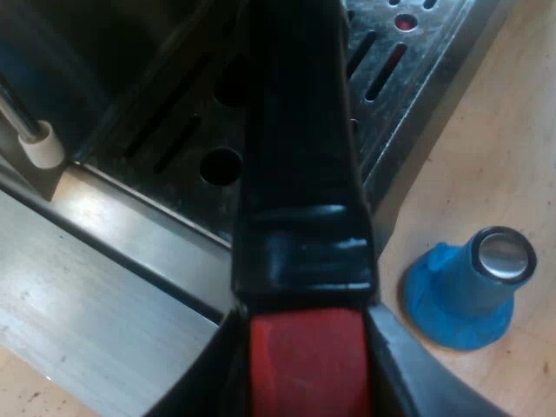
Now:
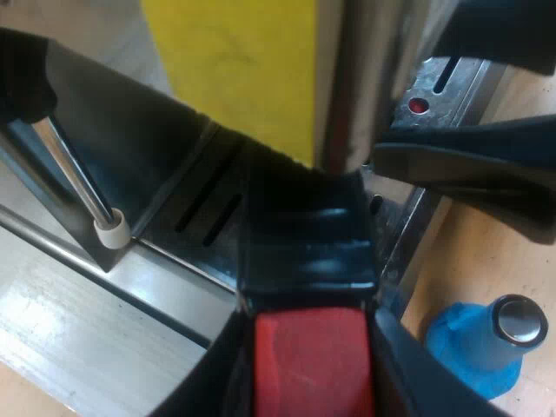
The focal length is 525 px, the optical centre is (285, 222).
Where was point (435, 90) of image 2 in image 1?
[425, 6]
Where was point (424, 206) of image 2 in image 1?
[404, 132]
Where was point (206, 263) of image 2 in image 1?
[156, 192]
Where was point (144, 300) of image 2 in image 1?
[87, 231]
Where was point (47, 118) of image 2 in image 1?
out of view
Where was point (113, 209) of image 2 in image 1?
[39, 121]
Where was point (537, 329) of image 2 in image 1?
[524, 263]
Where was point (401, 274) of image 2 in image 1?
[375, 206]
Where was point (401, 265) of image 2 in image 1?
[375, 197]
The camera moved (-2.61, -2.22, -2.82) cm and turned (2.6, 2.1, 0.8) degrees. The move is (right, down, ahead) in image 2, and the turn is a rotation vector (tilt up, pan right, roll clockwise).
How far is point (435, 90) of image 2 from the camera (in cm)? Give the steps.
In image 1: (425, 6)
Lens distortion: small
Corrected for the turn = (425, 6) rotated by (-2.6, -2.1, -0.8) degrees = (400, 33)
Parallax in y = 33 - 90 = -57 px
Pixels from centre = 33 - 222 = -189 px
Depth = (focal length × move down - pixels from centre × move ahead) / parallax = (525 × (-2.22) - (-189) × (-2.82)) / (-57) = (-1165.5 - 532.98) / (-57) = -1698.48 / (-57) = 29.8 cm
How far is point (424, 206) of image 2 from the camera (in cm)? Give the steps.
In image 1: (404, 132)
Lens distortion: small
Corrected for the turn = (404, 132) rotated by (-2.6, -2.1, -0.8) degrees = (382, 155)
Parallax in y = 155 - 206 = -51 px
Pixels from centre = 155 - 222 = -67 px
Depth = (focal length × move down - pixels from centre × move ahead) / parallax = (525 × (-2.22) - (-67) × (-2.82)) / (-51) = (-1165.5 - 188.94) / (-51) = -1354.44 / (-51) = 26.6 cm
